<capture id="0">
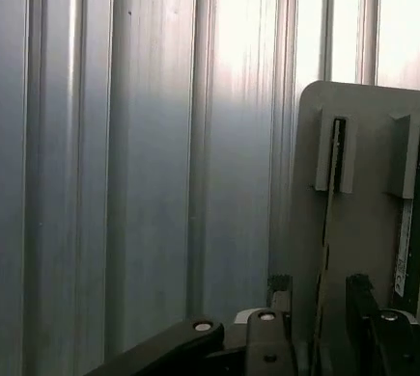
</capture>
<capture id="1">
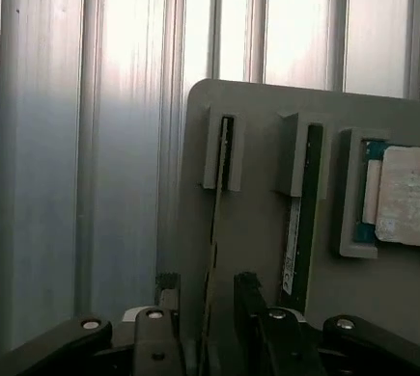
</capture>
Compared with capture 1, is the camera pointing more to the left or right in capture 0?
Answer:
Left.
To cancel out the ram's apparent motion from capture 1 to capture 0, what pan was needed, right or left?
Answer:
Right.
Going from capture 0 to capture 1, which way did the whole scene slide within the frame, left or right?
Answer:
Left.
